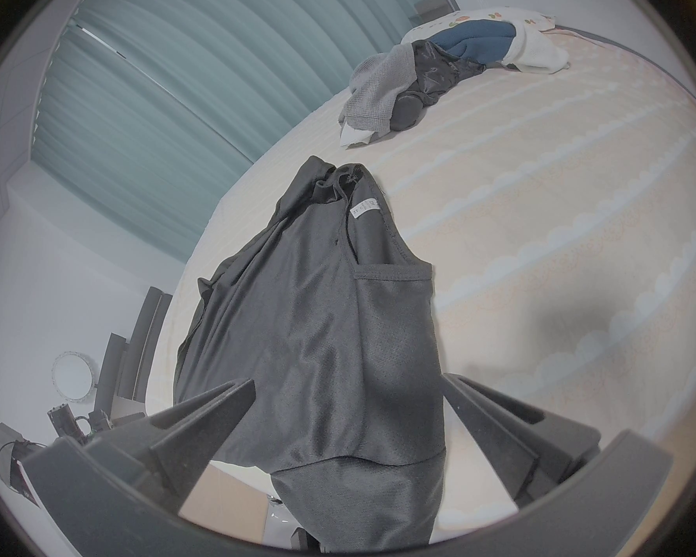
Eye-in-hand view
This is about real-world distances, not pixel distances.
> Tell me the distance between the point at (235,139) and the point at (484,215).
170.5 cm
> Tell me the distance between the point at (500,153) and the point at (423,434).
26.2 cm
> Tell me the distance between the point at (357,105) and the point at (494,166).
23.5 cm
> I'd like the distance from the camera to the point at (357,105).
26.6 cm
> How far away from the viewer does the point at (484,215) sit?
15.1 cm
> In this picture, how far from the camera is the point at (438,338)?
13.5 cm
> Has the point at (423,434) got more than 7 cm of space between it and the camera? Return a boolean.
true
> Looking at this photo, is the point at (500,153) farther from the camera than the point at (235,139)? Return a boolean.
false
